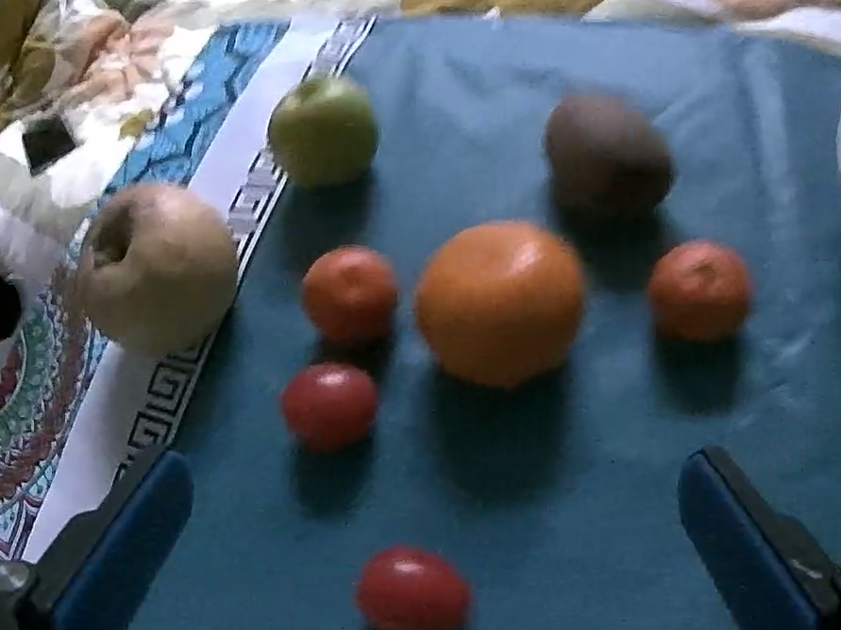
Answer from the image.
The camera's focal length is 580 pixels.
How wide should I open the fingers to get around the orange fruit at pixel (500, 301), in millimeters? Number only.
53
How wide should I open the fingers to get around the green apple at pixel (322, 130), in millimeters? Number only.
48
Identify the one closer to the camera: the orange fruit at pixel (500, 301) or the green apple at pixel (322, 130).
orange fruit
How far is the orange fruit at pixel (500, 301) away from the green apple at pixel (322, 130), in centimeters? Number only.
11.7
